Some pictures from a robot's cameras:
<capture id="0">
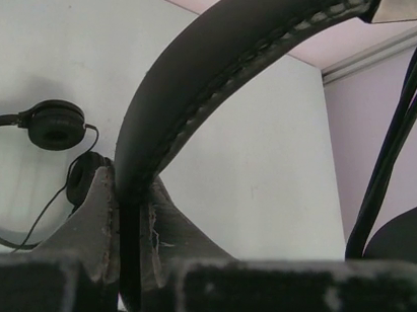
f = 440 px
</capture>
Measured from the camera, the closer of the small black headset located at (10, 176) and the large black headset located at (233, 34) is the large black headset.
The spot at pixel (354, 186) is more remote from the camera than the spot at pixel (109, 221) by 86.6cm.
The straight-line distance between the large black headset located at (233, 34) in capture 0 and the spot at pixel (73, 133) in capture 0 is 44.1cm.
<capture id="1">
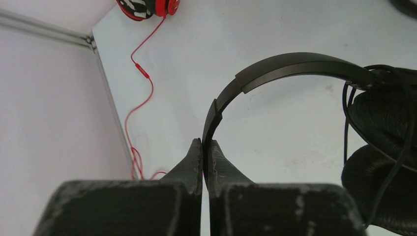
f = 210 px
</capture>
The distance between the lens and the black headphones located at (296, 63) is 10.7cm.
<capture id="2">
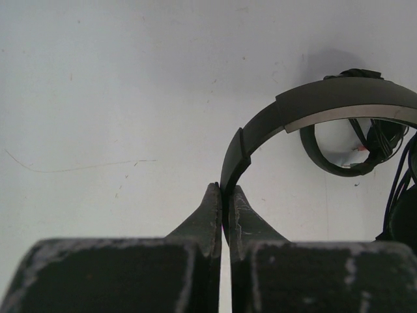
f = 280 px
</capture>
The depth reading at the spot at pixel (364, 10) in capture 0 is 9.5cm.
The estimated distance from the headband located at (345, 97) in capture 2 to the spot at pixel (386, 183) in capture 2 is 49.0cm.
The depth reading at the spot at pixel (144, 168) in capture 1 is 55.9cm.
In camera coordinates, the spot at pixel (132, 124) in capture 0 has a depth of 10.7cm.
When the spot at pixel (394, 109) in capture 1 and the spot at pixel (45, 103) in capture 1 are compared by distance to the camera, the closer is the spot at pixel (394, 109) in capture 1.
